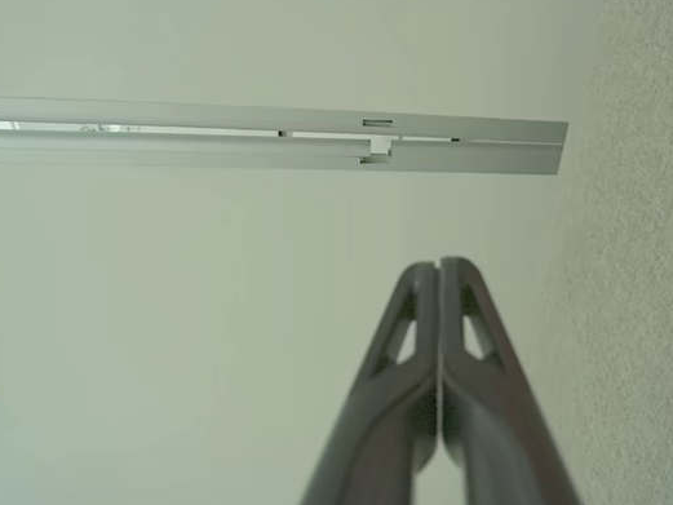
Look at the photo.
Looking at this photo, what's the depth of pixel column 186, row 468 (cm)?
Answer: 114.1 centimeters
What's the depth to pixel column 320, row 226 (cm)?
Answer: 86.1 centimeters
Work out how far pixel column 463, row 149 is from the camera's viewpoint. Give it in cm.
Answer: 78.6 centimeters
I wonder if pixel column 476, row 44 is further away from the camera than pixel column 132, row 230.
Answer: no
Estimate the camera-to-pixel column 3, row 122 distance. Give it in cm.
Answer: 80.4 centimeters
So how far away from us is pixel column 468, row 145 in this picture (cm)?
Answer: 78.2 centimeters
